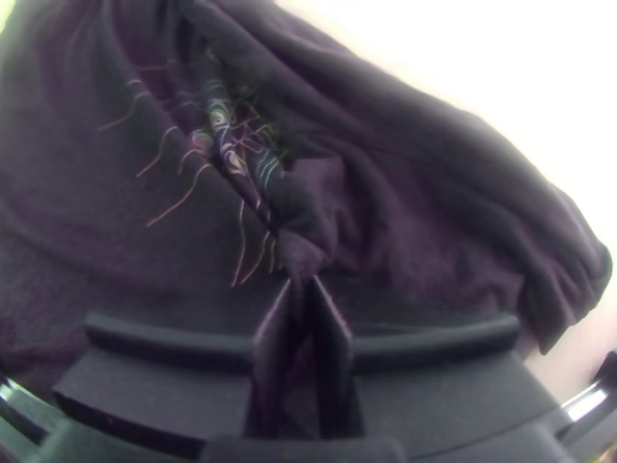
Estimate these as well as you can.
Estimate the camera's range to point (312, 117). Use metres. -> About 0.142 m.
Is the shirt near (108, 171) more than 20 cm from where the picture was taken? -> No.
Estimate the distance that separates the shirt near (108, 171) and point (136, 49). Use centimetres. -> About 9.4 cm.
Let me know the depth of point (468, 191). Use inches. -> About 5.2 in.
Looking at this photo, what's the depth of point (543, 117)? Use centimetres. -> About 22.1 cm.
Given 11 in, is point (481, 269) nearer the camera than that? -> Yes.
